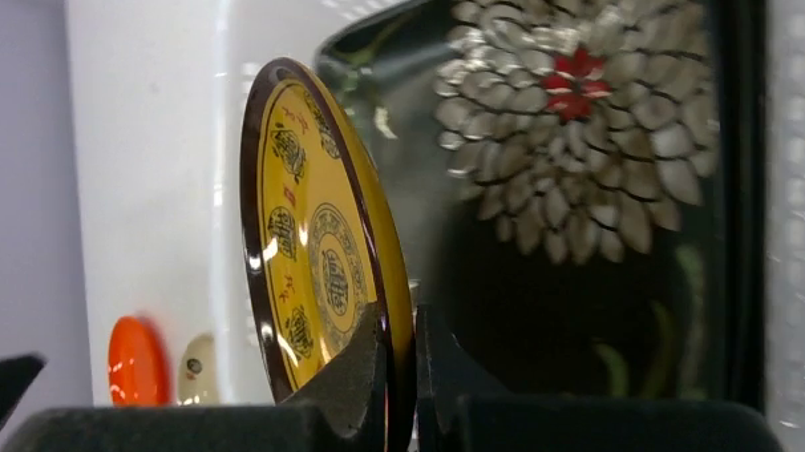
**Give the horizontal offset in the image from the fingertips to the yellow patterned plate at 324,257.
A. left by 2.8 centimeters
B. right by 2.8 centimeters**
A. left by 2.8 centimeters

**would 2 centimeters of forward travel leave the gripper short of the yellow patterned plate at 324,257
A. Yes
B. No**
A. Yes

